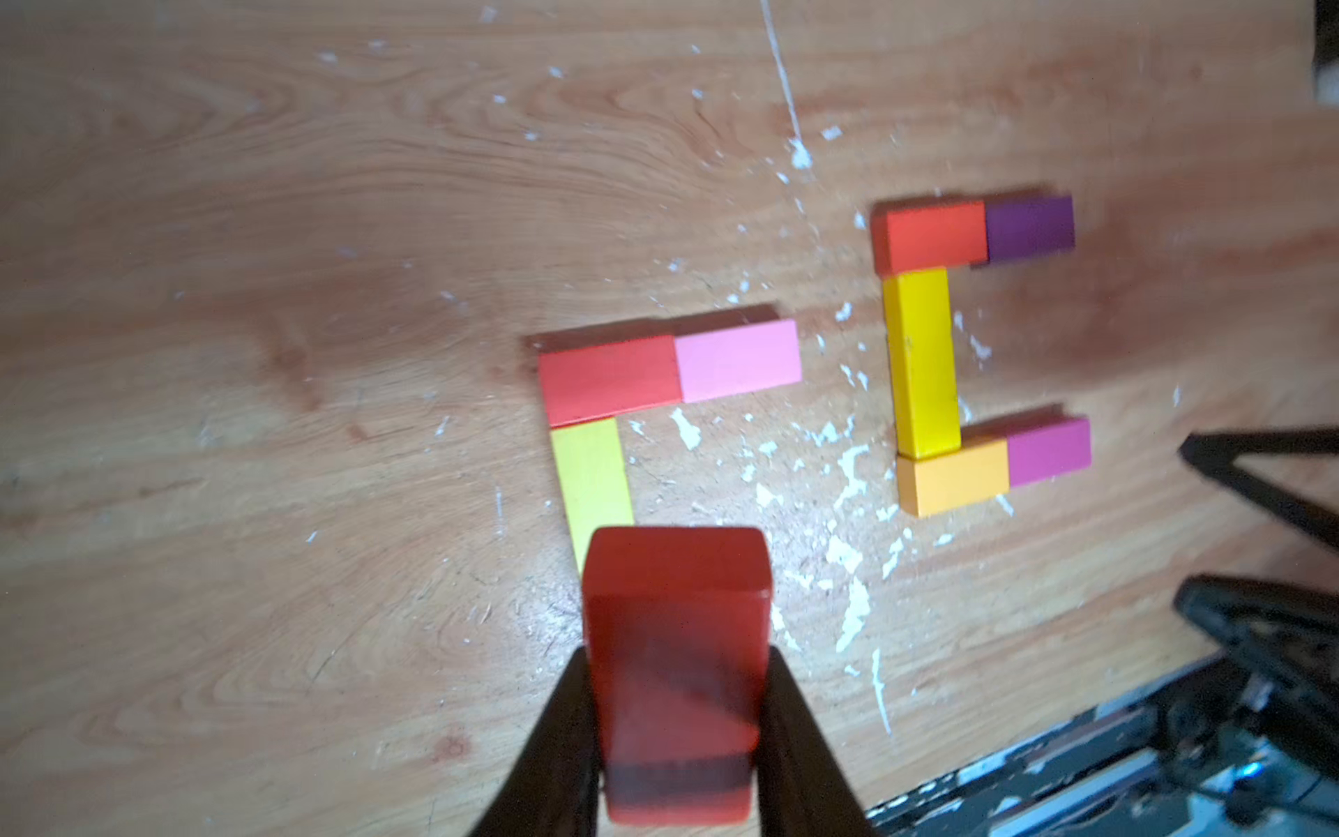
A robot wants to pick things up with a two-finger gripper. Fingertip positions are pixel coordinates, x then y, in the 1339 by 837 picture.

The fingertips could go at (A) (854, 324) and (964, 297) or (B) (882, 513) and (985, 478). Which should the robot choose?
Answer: A

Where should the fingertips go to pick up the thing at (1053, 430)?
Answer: [[855, 385], [974, 373]]

